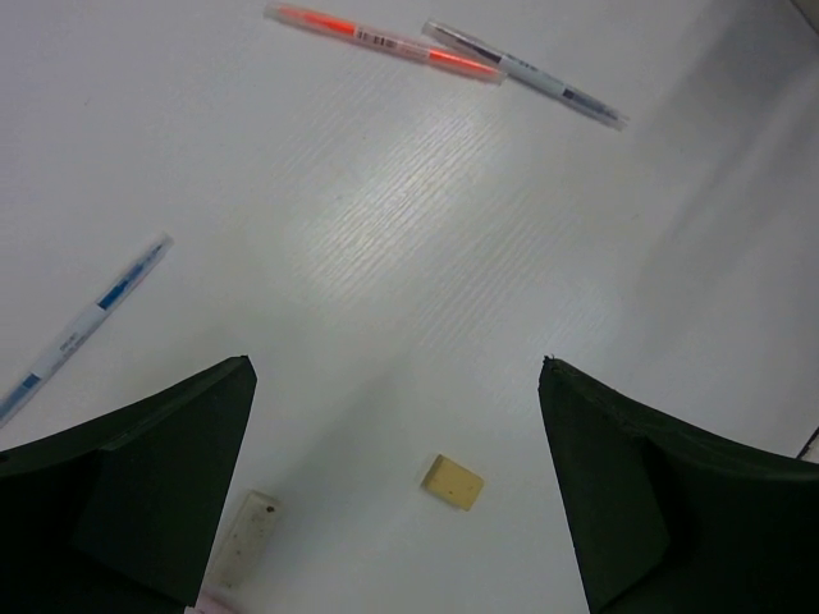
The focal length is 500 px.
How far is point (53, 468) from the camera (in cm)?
7.0
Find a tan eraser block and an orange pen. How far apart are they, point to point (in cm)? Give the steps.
Tan eraser block: at (448, 480), depth ≈ 32.0 cm
Orange pen: at (413, 50), depth ≈ 31.4 cm
Offset in the image plane ≈ 27.3 cm
Depth offset = 32.0 - 31.4 = 0.6 cm
Distance = √(offset in the image plane² + depth offset²) = √(27.3² + 0.6²) = 27.3 cm
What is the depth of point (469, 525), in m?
0.329
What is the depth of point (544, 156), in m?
0.339
